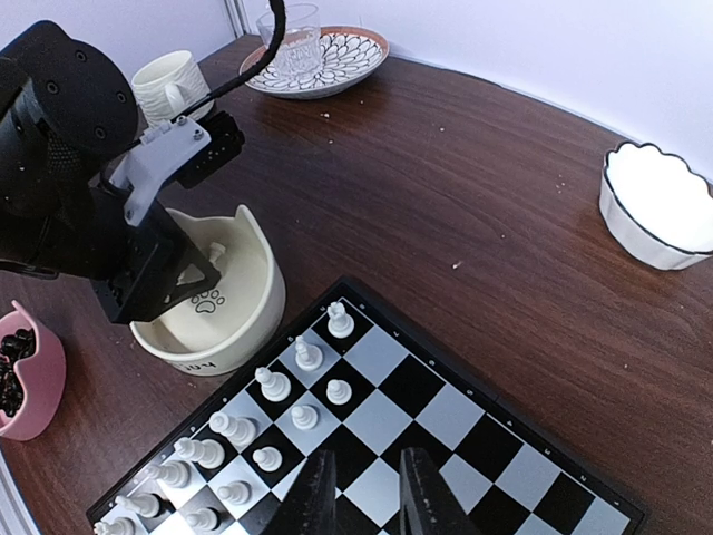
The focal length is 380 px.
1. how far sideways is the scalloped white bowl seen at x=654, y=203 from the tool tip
29.4 cm right.
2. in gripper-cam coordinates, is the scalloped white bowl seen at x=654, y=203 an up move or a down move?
Up.
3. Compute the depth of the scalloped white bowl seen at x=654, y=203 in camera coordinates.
30.1 cm.
